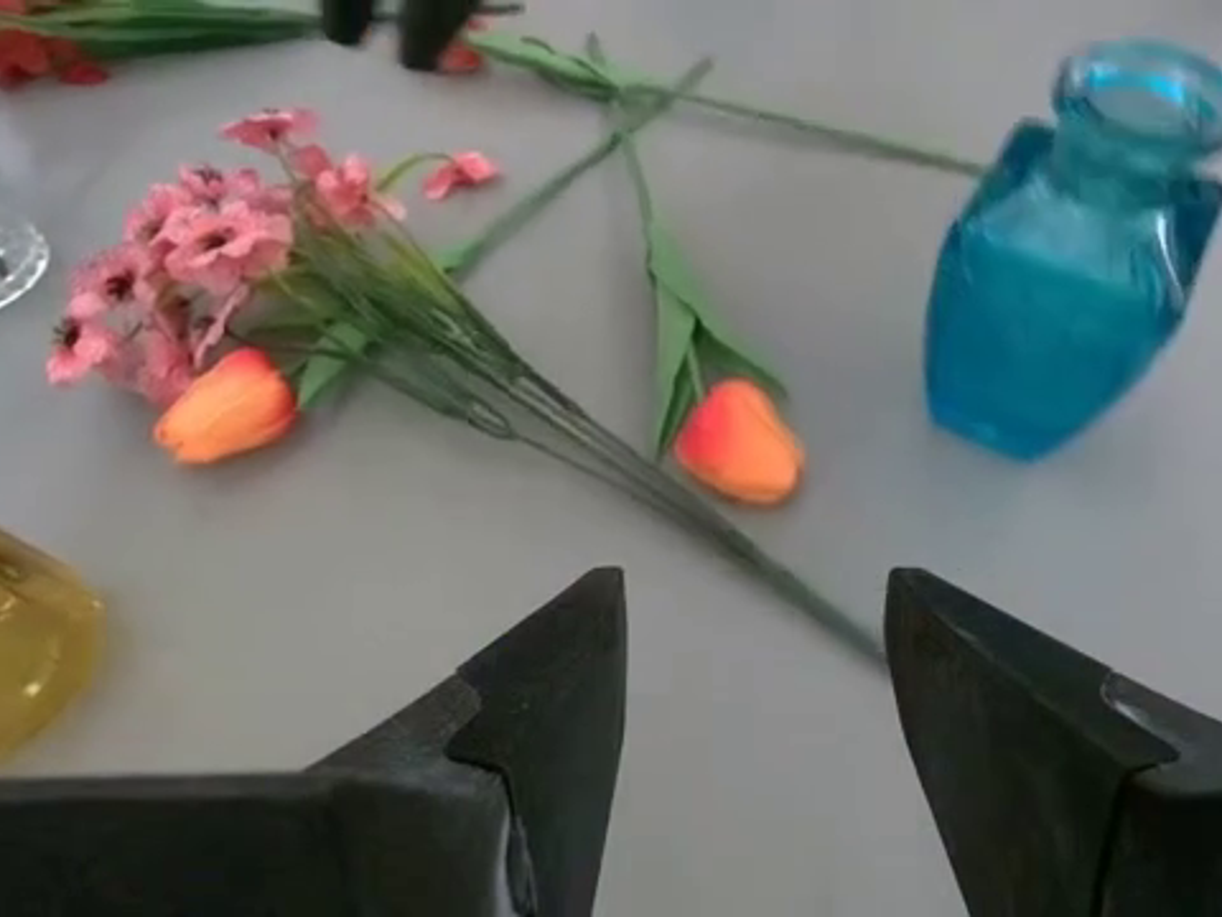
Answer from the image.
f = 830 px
Operator: If this photo were rotated 90 degrees clockwise, would the orange tulip bud seen at (x=232, y=411) be above or below the pink blossom seen at (x=472, y=169)?
[A] above
[B] below
Robot: A
Operator: If the orange tulip bud seen at (x=232, y=411) and the pink blossom seen at (x=472, y=169) swapped places, on which side of the pink blossom seen at (x=472, y=169) would the orange tulip bud seen at (x=232, y=411) then be in the image, left or right?
[A] left
[B] right
Robot: B
